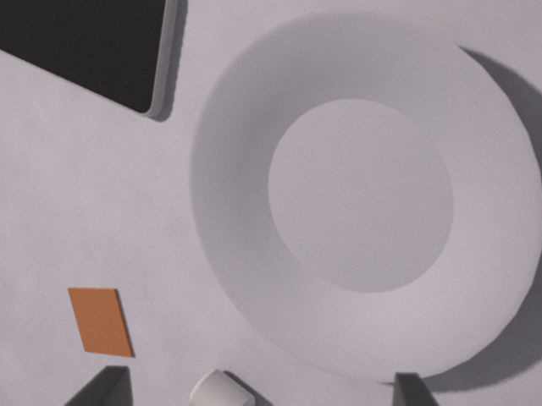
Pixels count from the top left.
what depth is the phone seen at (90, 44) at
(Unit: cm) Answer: 29.5 cm
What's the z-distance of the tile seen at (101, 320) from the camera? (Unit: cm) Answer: 36.4 cm
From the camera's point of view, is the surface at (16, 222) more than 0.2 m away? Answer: yep
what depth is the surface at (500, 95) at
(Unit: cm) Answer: 17.5 cm
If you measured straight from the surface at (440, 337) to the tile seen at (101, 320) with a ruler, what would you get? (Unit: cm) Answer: 24.4 cm
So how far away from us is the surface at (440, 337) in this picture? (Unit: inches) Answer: 8.5 in
